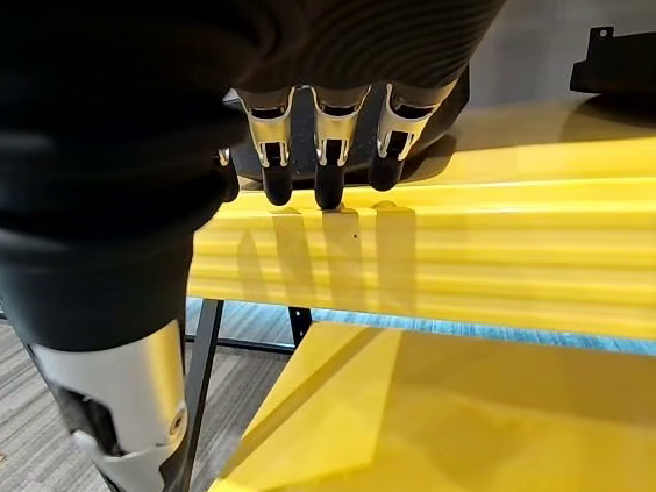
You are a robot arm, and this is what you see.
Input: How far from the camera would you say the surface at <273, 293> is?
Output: Around 6.8 in.
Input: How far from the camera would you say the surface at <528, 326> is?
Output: Around 5.2 in.
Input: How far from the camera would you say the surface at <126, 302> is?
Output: Around 2.3 in.
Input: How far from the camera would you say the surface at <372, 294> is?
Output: Around 6.0 in.
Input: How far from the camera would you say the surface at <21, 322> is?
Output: Around 2.3 in.
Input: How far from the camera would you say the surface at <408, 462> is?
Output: Around 16.6 in.
